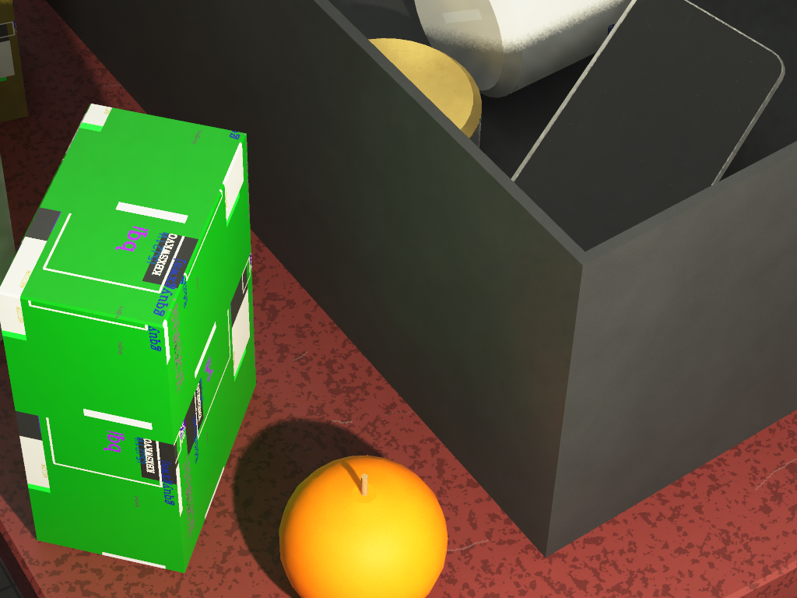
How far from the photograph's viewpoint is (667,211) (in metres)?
0.758

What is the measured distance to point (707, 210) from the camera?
2.514 ft

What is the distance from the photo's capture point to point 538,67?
1.001 meters

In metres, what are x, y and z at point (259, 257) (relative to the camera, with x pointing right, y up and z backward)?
(-0.061, 0.018, -0.969)

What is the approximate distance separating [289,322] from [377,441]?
0.243 feet

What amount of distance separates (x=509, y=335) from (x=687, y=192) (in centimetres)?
18.7

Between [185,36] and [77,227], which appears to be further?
[185,36]

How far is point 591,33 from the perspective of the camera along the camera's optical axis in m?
1.007

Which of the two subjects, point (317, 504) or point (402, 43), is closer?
point (317, 504)

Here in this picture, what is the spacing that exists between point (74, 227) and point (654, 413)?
9.14 inches

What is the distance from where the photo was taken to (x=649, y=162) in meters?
0.967

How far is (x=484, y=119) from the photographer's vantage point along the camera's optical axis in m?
1.027

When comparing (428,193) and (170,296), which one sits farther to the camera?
(428,193)

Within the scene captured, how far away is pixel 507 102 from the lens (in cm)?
103.5

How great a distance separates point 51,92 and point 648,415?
0.353 metres

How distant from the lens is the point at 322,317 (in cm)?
94.7

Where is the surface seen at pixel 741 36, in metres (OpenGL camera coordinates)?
(0.155, 0.119, -0.998)
